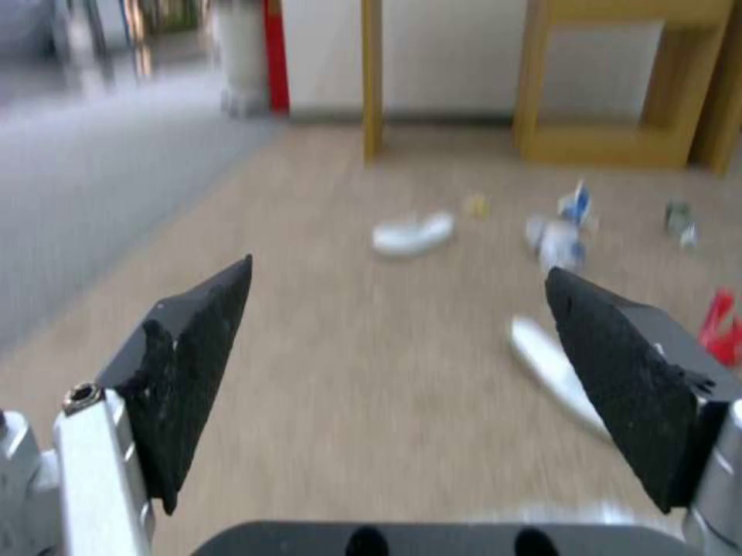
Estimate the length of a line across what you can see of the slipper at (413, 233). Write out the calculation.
Real size ≈ 8.0 cm
Edges: (411, 222), (417, 254)
Apparent size = √((417 - 411)² + (254 - 222)²) = 33 px
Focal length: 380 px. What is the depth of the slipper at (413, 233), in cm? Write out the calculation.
Distance from the camera = focal length × real size / apparent size = 380 × 8.0 / 33 = 92.1 cm
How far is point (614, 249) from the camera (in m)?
0.95
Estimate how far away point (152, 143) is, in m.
1.87
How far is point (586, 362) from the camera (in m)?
0.10
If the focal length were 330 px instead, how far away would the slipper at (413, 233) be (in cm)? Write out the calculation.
Distance from the camera = focal length × real size / apparent size = 330 × 8.0 / 33 = 80.0 cm
